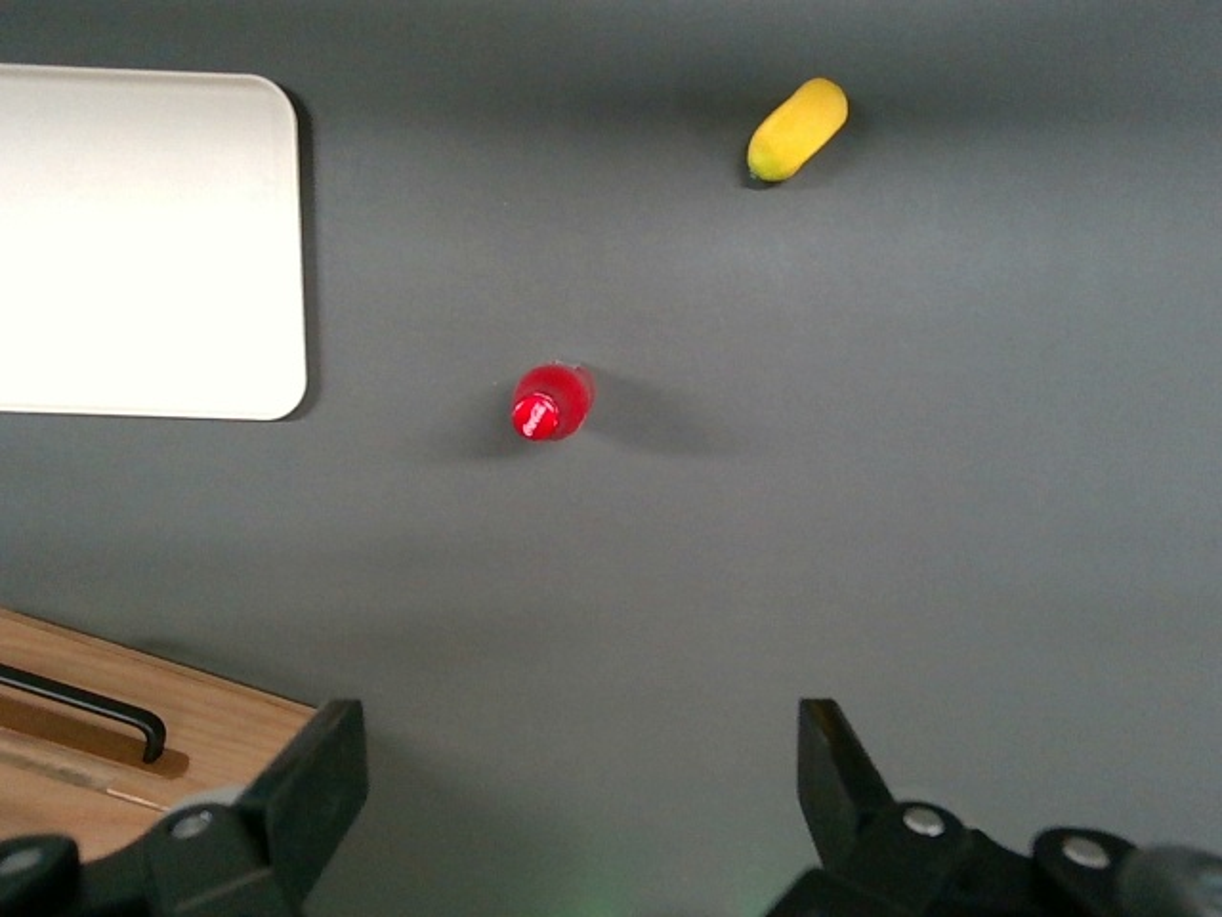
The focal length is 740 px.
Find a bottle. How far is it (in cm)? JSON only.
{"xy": [554, 396], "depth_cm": 44.8}
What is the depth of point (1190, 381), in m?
0.613
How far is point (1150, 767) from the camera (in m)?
0.676
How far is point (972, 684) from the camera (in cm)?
66.0
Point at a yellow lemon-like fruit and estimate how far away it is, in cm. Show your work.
Location: (808, 119)
Endpoints: (775, 110), (816, 150)
Apparent size = sqrt((816 - 775)^2 + (150 - 110)^2) = 57 px
Real size: about 4.2 cm
Distance = focal length * real size / apparent size = 740 * 4.2 / 57 = 54.5 cm
